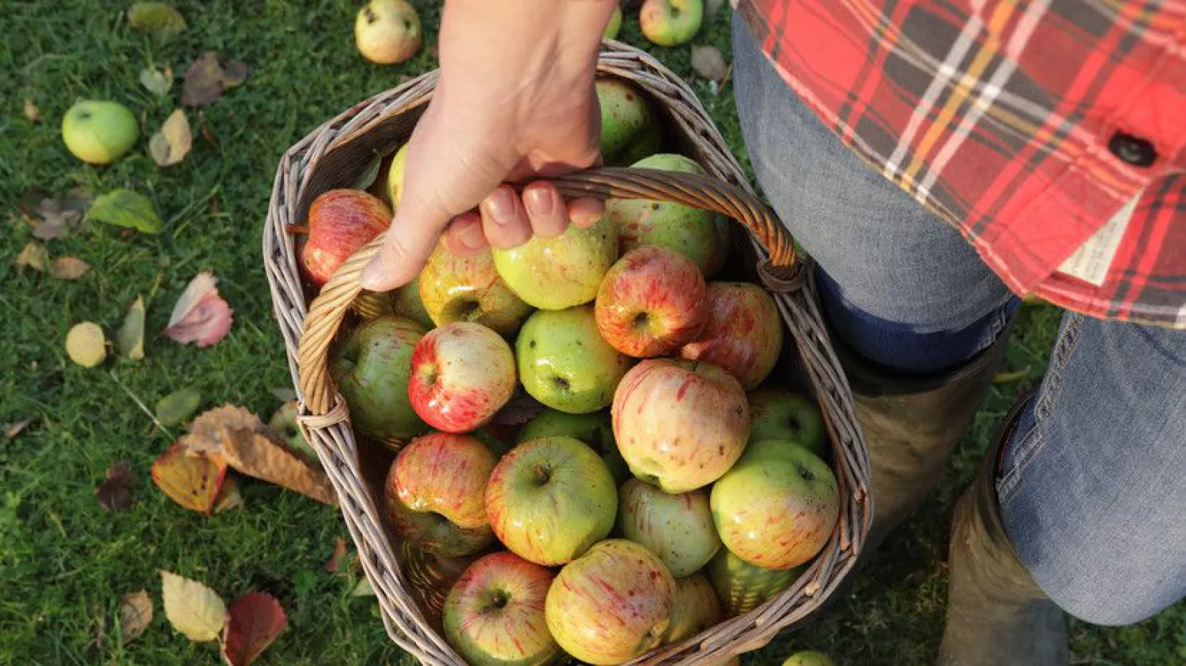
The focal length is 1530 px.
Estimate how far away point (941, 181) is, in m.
0.66
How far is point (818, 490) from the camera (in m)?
0.84
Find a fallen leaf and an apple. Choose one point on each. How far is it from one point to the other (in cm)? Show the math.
Fallen leaf: at (126, 211), depth ≈ 118.2 cm
Apple: at (680, 423), depth ≈ 82.2 cm
Difference in the image plane ≈ 43.2 cm
Depth difference = 118.2 - 82.2 = 36.0 cm
Total distance = sqrt(difference in the image plane^2 + depth difference^2) = sqrt(43.2^2 + 36.0^2) = 56.2 cm
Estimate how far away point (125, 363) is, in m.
1.15
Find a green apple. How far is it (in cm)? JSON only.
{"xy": [671, 220], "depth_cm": 91.4}
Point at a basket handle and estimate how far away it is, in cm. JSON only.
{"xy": [567, 186], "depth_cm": 76.4}
